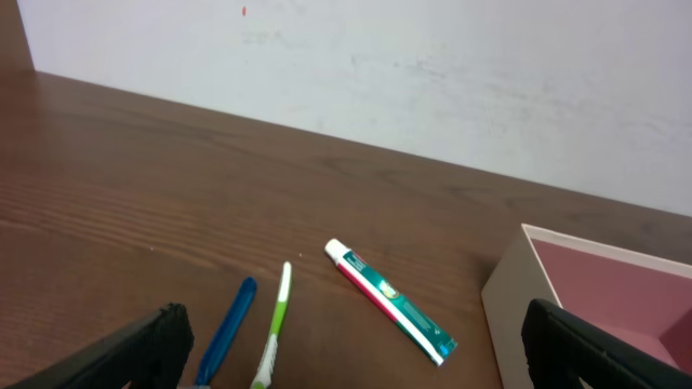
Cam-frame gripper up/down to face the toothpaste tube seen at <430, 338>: down
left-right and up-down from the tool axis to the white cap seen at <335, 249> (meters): left by 0.013, then down by 0.125
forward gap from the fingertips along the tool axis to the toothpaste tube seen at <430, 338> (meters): 0.134
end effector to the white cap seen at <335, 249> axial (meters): 0.213
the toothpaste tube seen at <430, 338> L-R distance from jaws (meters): right by 0.067
